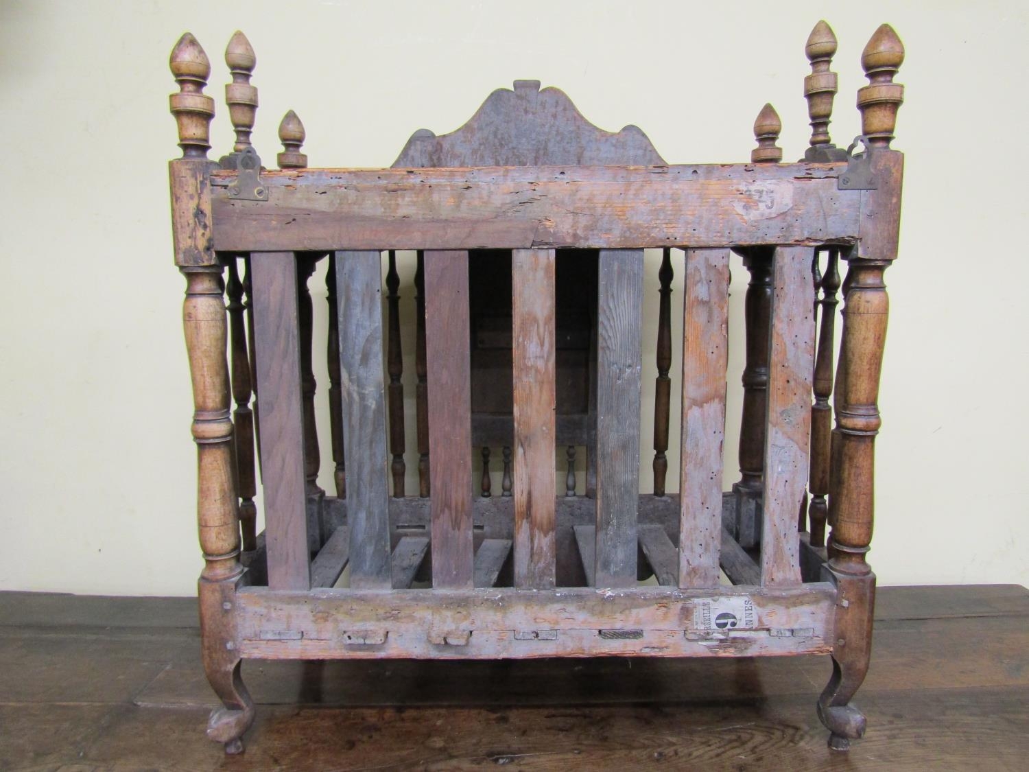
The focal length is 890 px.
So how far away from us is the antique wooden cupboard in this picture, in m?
approx. 1.050 metres
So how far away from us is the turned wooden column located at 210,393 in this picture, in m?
approx. 1.055 metres
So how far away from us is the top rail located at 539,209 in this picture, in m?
approx. 1.019 metres
